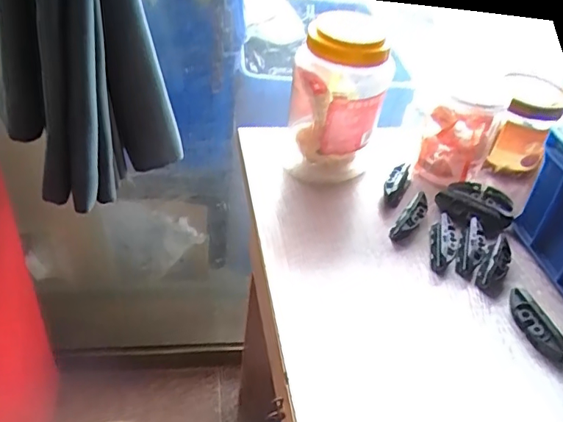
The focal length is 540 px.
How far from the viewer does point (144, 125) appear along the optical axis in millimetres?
677

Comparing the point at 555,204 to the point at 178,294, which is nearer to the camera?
the point at 555,204

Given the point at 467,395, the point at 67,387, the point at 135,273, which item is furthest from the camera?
the point at 135,273

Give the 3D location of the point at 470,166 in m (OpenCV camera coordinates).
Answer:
(0.217, -0.051, 0.615)

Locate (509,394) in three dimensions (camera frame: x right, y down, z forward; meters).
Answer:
(0.181, 0.146, 0.426)

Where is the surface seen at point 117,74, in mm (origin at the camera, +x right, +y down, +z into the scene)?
(-160, -132, 522)

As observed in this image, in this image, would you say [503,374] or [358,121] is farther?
[358,121]

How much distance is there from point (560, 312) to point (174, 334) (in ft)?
3.781

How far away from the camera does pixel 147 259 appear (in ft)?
4.576

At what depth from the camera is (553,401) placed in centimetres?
42.6

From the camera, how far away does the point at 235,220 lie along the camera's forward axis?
1.260 meters

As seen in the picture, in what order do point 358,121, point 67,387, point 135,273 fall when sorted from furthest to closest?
point 135,273 → point 67,387 → point 358,121

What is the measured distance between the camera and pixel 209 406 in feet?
4.141

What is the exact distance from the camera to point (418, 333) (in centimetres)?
47.0

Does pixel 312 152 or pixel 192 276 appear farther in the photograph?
pixel 192 276

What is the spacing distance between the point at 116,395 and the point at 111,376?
1.83 inches

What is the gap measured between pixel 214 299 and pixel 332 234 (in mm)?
925

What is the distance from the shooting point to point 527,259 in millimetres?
547

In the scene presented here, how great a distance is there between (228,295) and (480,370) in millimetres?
1001

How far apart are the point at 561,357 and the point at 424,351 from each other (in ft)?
0.374

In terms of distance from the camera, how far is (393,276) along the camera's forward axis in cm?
51.6

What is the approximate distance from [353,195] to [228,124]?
0.539 meters

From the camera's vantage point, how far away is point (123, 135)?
0.729 metres
